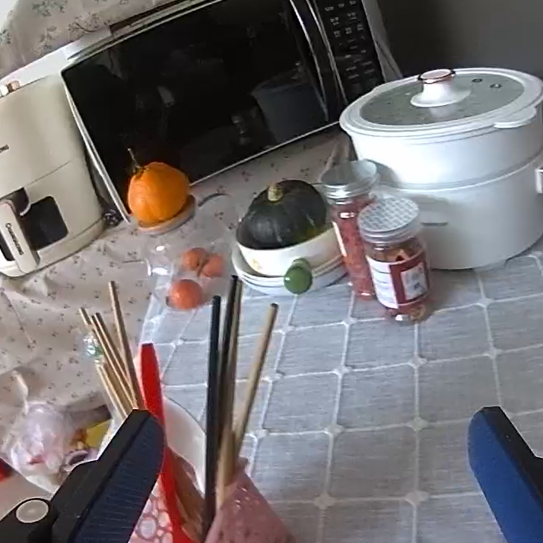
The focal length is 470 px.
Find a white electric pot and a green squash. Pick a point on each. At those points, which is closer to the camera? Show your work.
White electric pot: at (456, 141), depth ≈ 40.5 cm
Green squash: at (287, 213), depth ≈ 54.8 cm
Depths: 40.5 < 54.8
Closer to the camera: white electric pot
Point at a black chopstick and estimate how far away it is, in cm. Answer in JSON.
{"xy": [215, 433], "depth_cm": 25.2}
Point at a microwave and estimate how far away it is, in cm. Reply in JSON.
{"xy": [207, 83], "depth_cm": 60.2}
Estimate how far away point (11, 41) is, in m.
0.428
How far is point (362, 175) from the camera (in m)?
0.453
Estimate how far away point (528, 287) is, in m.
0.462
